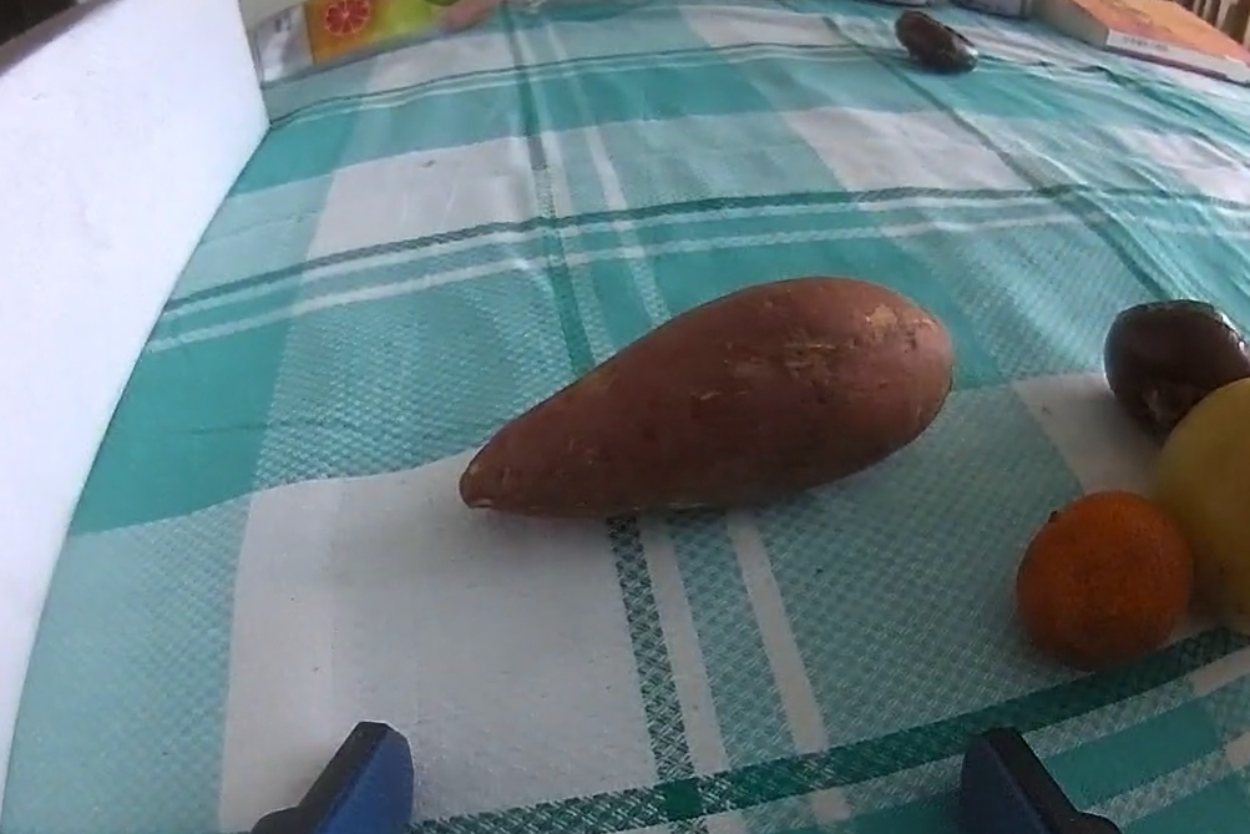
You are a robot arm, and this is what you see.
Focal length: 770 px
Query: If you cut the photo in half but wanted to keep the small orange at (1109, 576), which half would you throw away, right or left?
[a] right
[b] left
Result: b
Query: If a tape measure were stretched from the sweet potato to the small orange at (1109, 576), which way would it unroll in the image, left or right?
[a] right
[b] left
Result: a
Query: In a mirrored copy of the camera image, which side of the sweet potato would the dark wrinkled fruit at (1172, 352) appear on: right or left?
[a] left
[b] right
Result: a
Query: Which of the dark wrinkled fruit at (1172, 352) or the small orange at (1109, 576) leaves more empty space between itself and the top of the image?
[a] the small orange
[b] the dark wrinkled fruit
Result: a
Query: Would cropping away the left half of the photo leave the dark wrinkled fruit at (1172, 352) in it?
[a] no
[b] yes
Result: b
